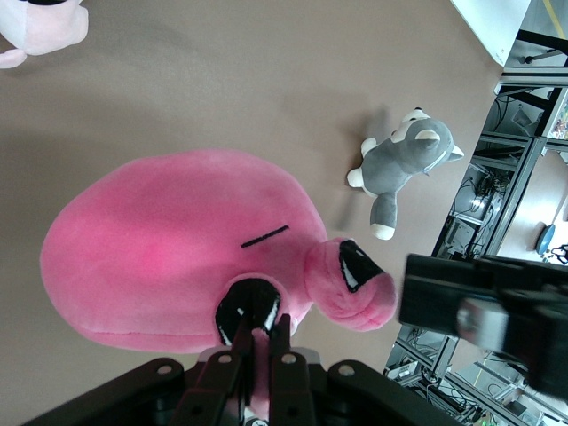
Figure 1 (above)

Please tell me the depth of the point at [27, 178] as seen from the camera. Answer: about 38.5 centimetres
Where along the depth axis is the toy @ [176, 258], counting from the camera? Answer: about 17.8 centimetres
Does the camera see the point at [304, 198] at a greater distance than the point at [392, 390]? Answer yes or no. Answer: yes
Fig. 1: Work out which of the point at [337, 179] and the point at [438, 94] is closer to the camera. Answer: the point at [337, 179]
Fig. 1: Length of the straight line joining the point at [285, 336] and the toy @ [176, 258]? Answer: about 7.4 centimetres
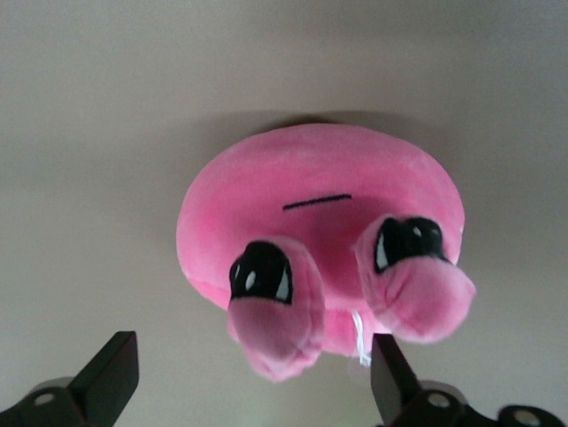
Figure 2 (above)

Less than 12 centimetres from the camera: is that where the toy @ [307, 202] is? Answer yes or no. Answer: no
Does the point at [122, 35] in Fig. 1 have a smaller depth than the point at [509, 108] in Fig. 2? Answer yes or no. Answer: no
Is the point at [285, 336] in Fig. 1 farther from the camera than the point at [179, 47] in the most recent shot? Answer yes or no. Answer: no
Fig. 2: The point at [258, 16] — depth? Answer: about 26.2 centimetres
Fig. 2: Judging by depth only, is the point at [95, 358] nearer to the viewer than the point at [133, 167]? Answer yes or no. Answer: yes
